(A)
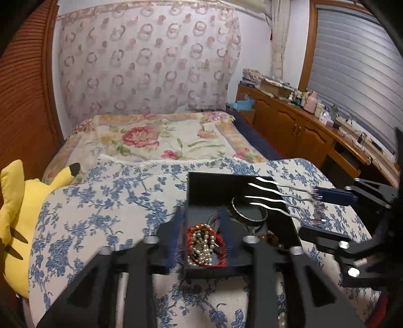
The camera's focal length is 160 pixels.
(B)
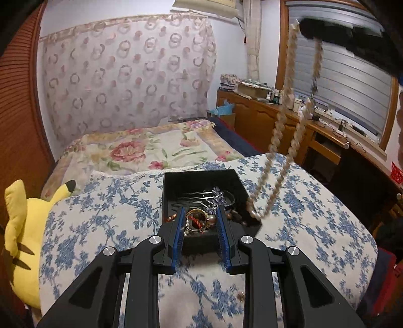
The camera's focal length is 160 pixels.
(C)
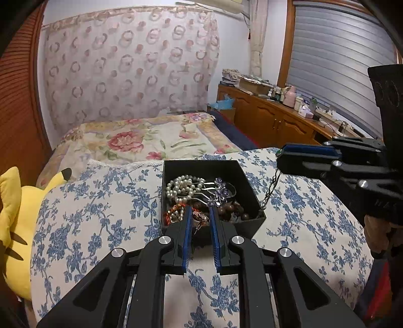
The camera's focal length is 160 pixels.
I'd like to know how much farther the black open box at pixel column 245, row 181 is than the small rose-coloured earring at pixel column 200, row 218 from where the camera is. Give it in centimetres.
~5 cm
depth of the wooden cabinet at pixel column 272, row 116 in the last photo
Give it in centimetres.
~139 cm
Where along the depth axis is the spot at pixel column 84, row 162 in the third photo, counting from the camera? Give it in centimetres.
~67 cm
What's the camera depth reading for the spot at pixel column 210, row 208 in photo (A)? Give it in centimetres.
~23 cm
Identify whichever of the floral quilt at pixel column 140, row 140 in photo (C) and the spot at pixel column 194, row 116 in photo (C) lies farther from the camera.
the spot at pixel column 194, row 116 in photo (C)
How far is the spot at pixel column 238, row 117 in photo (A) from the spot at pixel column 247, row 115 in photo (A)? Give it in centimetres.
~50 cm
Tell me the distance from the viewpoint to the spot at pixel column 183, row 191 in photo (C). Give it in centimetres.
~25 cm
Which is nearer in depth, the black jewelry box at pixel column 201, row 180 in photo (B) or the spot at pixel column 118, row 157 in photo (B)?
the black jewelry box at pixel column 201, row 180 in photo (B)
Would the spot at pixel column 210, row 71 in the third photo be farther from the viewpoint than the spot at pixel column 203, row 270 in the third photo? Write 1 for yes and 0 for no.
1
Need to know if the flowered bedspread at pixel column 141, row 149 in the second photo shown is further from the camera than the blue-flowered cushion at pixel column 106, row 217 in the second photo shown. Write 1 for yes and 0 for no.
1
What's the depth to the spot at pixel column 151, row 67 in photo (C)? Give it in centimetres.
~150 cm
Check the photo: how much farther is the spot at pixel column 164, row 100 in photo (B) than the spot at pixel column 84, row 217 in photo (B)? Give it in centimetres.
~161 cm
